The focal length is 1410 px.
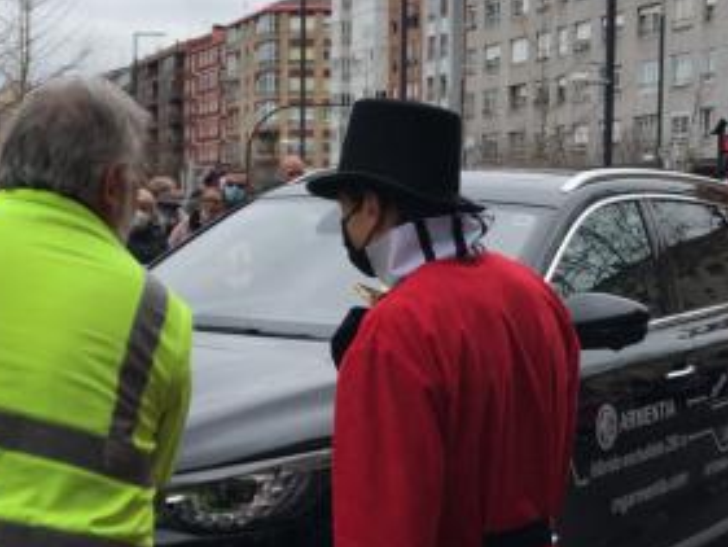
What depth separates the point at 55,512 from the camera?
222 centimetres

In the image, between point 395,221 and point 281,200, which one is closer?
point 395,221

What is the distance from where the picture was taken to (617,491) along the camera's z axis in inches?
176

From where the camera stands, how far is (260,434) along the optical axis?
3.49 metres

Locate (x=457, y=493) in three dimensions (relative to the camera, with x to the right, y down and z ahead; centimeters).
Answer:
(16, 37, 236)

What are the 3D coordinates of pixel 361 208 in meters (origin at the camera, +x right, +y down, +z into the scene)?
(0.00, -0.12, 2.54)

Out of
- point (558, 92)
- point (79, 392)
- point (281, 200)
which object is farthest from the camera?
point (558, 92)

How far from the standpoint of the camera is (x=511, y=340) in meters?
2.44

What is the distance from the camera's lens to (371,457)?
2.28 m

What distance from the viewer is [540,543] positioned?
248 cm

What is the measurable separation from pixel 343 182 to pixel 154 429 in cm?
54

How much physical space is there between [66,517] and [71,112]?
65 centimetres

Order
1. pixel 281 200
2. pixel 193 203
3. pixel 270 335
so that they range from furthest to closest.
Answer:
pixel 193 203 → pixel 281 200 → pixel 270 335

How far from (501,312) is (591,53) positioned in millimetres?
72673

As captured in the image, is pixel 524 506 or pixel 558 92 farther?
pixel 558 92

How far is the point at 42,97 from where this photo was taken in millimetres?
2381

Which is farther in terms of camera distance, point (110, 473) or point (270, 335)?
point (270, 335)

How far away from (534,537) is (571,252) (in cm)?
229

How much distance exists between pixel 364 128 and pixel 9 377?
0.74 metres

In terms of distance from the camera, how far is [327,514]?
11.3ft

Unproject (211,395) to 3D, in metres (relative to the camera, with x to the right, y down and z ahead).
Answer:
(-0.39, 0.32, 3.70)

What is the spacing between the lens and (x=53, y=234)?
230 cm

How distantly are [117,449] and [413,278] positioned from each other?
56 cm
